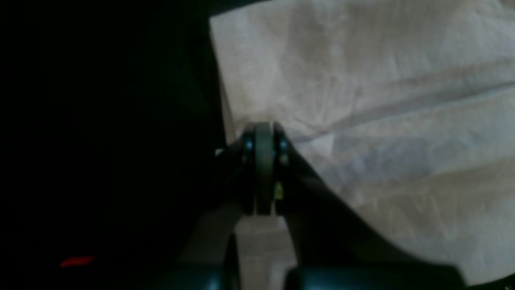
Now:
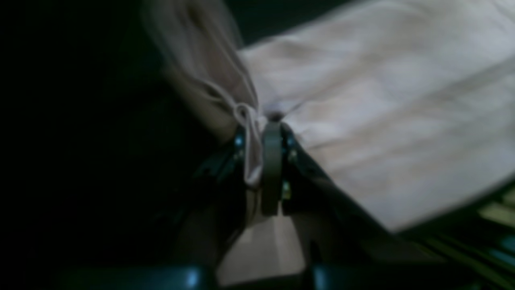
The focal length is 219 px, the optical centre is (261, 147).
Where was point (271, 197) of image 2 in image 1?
on the gripper
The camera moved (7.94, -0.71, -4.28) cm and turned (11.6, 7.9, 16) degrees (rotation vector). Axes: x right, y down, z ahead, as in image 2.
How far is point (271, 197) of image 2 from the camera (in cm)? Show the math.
Same point in image 1: it moves with the camera, so can't triangulate
Estimated depth ≈ 9.8 cm
